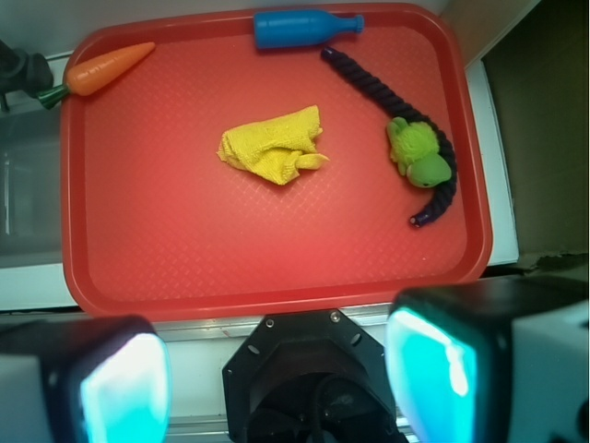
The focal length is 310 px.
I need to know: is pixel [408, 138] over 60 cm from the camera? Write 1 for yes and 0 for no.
0
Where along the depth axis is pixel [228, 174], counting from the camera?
Around 30.0 cm.
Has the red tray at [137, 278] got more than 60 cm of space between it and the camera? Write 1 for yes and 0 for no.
0
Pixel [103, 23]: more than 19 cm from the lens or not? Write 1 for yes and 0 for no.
1
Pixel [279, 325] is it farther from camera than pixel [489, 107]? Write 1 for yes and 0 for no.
0
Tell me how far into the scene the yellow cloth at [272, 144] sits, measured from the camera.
Around 28.3 cm.
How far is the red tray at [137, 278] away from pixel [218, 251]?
Around 8.1 cm.
